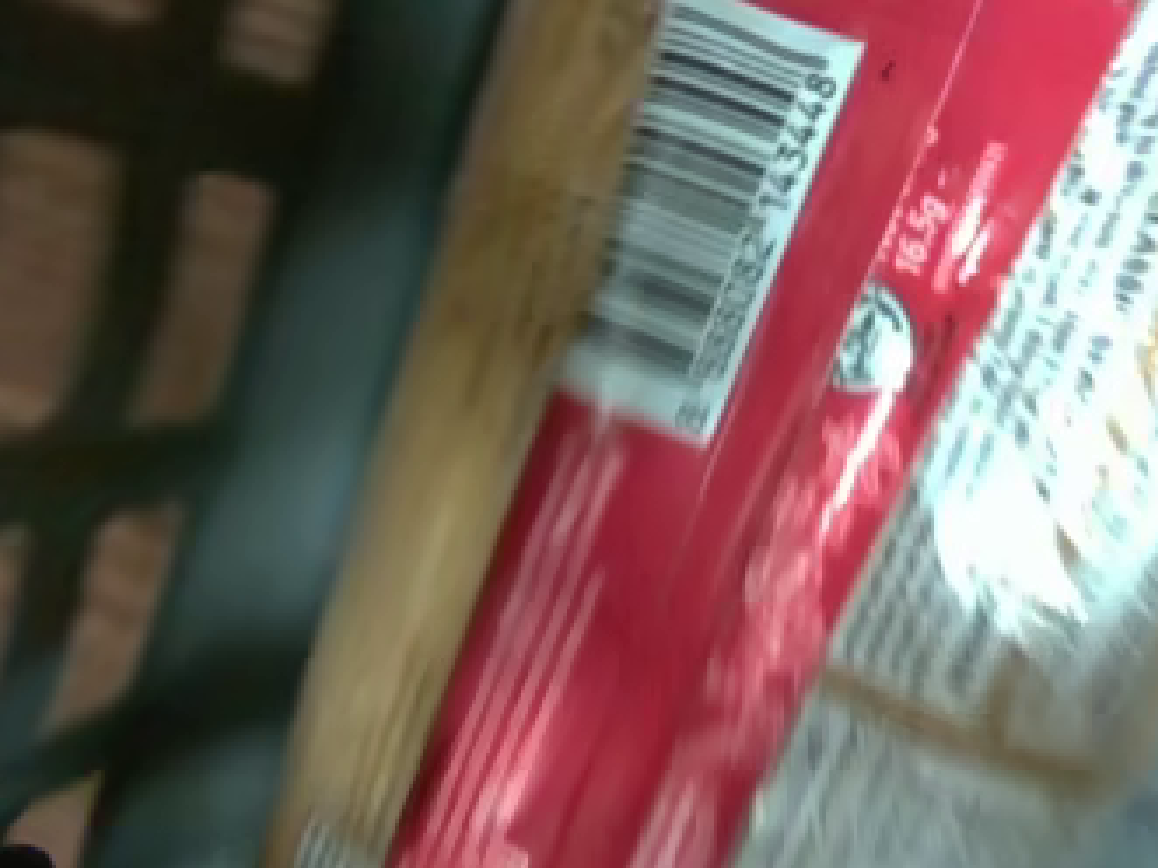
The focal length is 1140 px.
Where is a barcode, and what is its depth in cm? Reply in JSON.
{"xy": [739, 103], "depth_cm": 9.1}
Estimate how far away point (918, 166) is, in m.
0.09
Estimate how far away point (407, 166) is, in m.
0.13
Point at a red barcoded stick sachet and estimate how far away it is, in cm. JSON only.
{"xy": [802, 152], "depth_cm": 9.0}
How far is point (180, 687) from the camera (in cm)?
13.7
